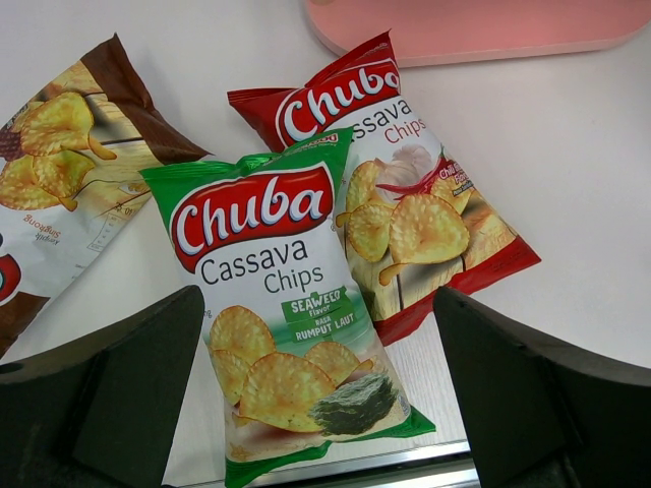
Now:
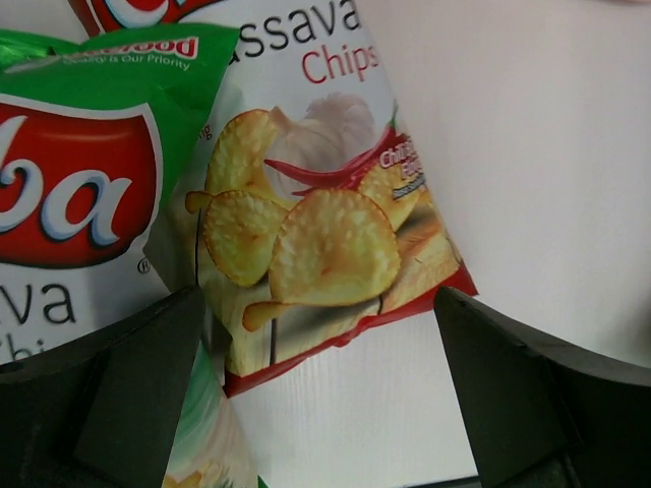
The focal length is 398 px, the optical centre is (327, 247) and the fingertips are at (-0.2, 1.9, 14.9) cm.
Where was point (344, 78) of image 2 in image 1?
[408, 137]
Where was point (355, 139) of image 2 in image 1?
[422, 166]
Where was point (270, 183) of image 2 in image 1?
[380, 196]
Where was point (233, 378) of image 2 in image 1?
[379, 323]
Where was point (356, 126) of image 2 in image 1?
[421, 159]
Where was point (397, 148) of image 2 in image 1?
[448, 167]
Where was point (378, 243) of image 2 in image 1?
[451, 222]
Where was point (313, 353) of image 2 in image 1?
[427, 302]
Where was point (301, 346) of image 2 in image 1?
[418, 294]
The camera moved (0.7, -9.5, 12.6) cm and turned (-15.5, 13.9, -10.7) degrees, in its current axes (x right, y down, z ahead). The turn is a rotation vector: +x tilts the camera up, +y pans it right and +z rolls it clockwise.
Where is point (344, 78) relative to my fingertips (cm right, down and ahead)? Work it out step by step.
Same point in image 1: (408, 137)
Lens distortion: small
Corrected for the turn = (408, 137) rotated by (15.5, -13.9, 10.7) degrees = (345, 24)
Disparity in y = 24 - 78 = -54 px
Pixels from centre = 24 - 247 = -223 px
Depth = (focal length * move down - pixels from centre * move ahead) / disparity = (398 * (-9.5) - (-223) * 12.6) / (-54) = (-3781 - (-2809.8)) / (-54) = -971.2 / (-54) = 18.0 cm
Right of the camera = (x - centre x) * depth / focal length = (344 - 327) * 18.0 / 398 = 0.8 cm
Down from the camera = (y - centre y) * depth / focal length = (78 - 247) * 18.0 / 398 = -7.6 cm
Offset = (right, down, depth) - fingertips = (0.8, -7.6, 18.0) - (-0.2, 1.9, 14.9) = (1.0, -9.5, 3.1) cm
Between the fingers? no
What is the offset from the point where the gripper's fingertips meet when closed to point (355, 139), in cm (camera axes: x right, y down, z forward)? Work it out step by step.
Same point in image 1: (422, 166)
Lens distortion: small
Corrected for the turn = (422, 166) rotated by (15.5, -13.9, 10.7) degrees = (352, 61)
Disparity in y = 61 - 139 = -78 px
Pixels from centre = 61 - 247 = -186 px
Depth = (focal length * move down - pixels from centre * move ahead) / disparity = (398 * (-9.5) - (-186) * 12.6) / (-78) = (-3781 - (-2343.6)) / (-78) = -1437.4 / (-78) = 18.4 cm
Right of the camera = (x - centre x) * depth / focal length = (355 - 327) * 18.4 / 398 = 1.3 cm
Down from the camera = (y - centre y) * depth / focal length = (139 - 247) * 18.4 / 398 = -5.0 cm
Offset = (right, down, depth) - fingertips = (1.3, -5.0, 18.4) - (-0.2, 1.9, 14.9) = (1.5, -6.9, 3.5) cm
Between the fingers? no
